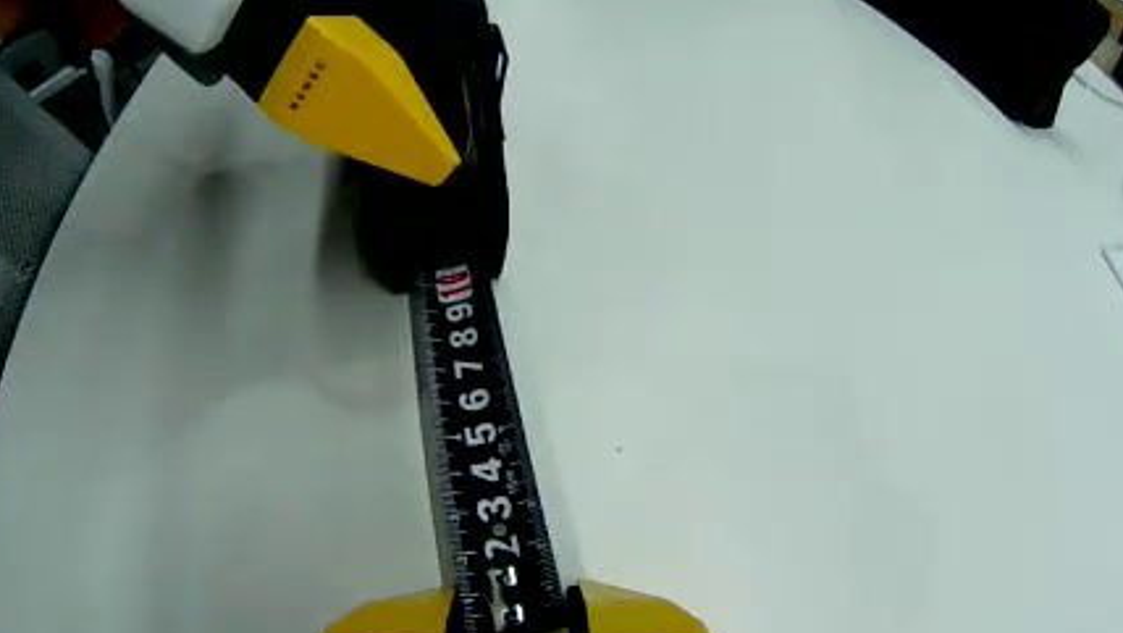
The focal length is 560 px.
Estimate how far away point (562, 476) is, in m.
0.139
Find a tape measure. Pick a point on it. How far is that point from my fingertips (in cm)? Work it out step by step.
Where the fingertips would meet: at (515, 581), depth ≈ 12.5 cm
Tape measure: at (491, 537), depth ≈ 11.7 cm
Ahead = object depth − fingertip depth = 11.7 − 12.5 = -0.8 cm
Right of the fingertips ≈ -0.5 cm
Down from the fingertips ≈ -1.5 cm
Straight-line distance = √(ahead² + right² + down²) = √((-0.8)² + (-0.5)² + (-1.5)²) = 1.8 cm
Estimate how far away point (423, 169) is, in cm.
12.9
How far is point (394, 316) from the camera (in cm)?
17.0
